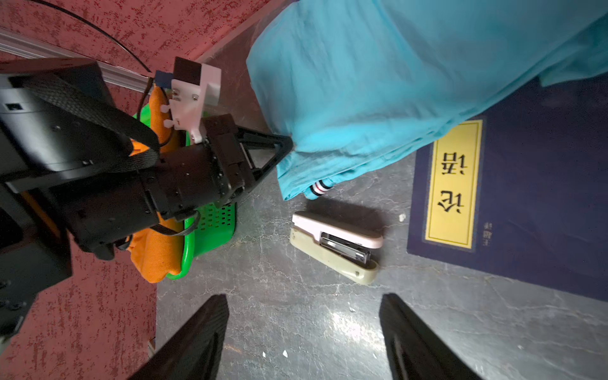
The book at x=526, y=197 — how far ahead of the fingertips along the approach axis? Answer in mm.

68

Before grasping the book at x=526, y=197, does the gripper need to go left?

No.

